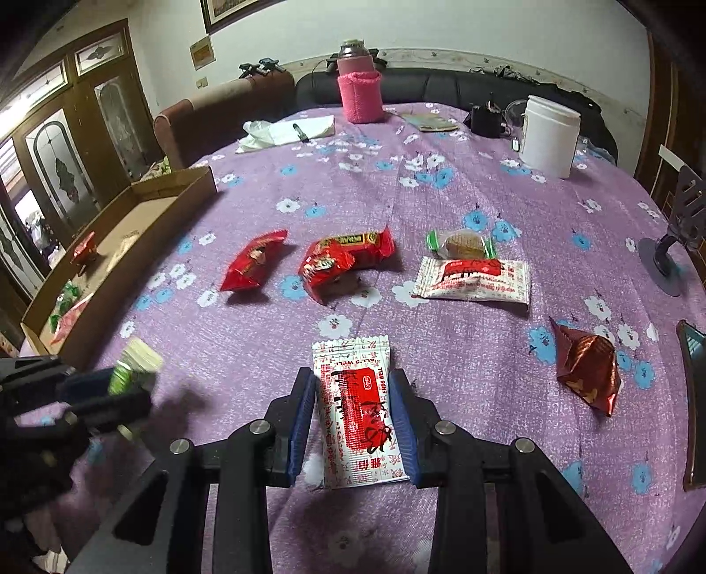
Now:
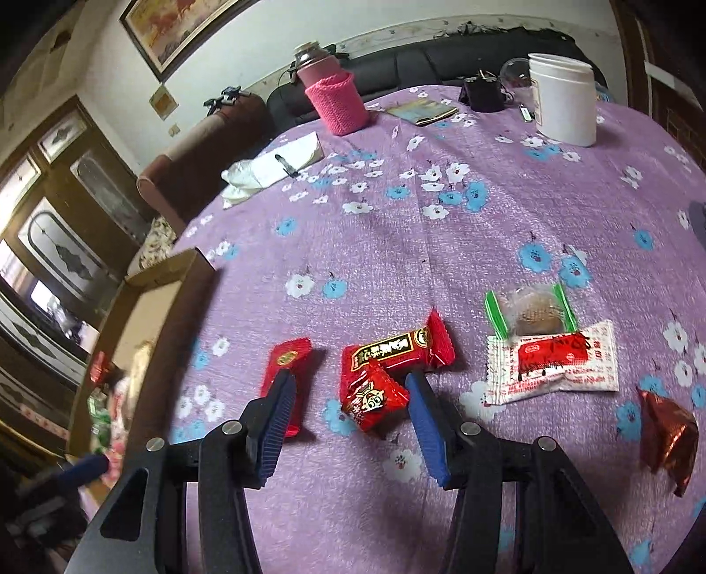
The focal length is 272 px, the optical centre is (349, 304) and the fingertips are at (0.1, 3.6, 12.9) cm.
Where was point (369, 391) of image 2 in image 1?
[324, 258]
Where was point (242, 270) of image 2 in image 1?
[240, 193]
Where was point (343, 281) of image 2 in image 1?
[323, 208]
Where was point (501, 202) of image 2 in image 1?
[460, 182]
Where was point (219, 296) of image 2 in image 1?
[214, 208]
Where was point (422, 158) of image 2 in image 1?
[412, 149]
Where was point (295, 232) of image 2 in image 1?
[295, 174]
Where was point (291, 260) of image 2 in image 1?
[285, 191]
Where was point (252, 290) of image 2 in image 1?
[245, 206]
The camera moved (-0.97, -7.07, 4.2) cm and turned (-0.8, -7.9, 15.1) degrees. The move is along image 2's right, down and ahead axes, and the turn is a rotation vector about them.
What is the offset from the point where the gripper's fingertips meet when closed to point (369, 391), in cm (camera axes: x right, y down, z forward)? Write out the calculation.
Match in image 1: (324, 258)
Lens distortion: small
With the camera's turn undone = (324, 258) rotated by (0.8, 7.9, -15.1) degrees = (350, 258)
Disparity in y = 258 − 391 = -133 px
Pixels from centre = 258 − 304 = -46 px
Depth = (focal length × move down − pixels from centre × move ahead) ÷ disparity = (272 × (-7.07) − (-46) × 4.2) ÷ (-133) = (-1923.04 − (-193.2)) ÷ (-133) = -1729.84 ÷ (-133) = 13.0 cm
Right of the camera = (x − centre x) × depth ÷ focal length = (369 − 349) × 13.0 ÷ 272 = 1.0 cm
Down from the camera = (y − centre y) × depth ÷ focal length = (391 − 304) × 13.0 ÷ 272 = 4.2 cm
From the fingertips = (right, down, depth) − fingertips = (1.0, 4.2, 13.0) − (0.1, 3.6, 12.9) = (0.9, 0.6, 0.1) cm
Is that point where the fingertips would close? yes
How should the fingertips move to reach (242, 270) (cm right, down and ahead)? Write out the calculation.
Match in image 1: (240, 193)
Lens distortion: too large to triangulate
Depth ≈ 26.8 cm
Right of the camera ≈ -11.2 cm
Down from the camera ≈ -3.7 cm
From the fingertips = (right, down, depth) − fingertips = (-11.2, -3.7, 26.8) − (0.1, 3.6, 12.9) = (-11.3, -7.3, 13.9) cm
Is that point where the fingertips would close? no
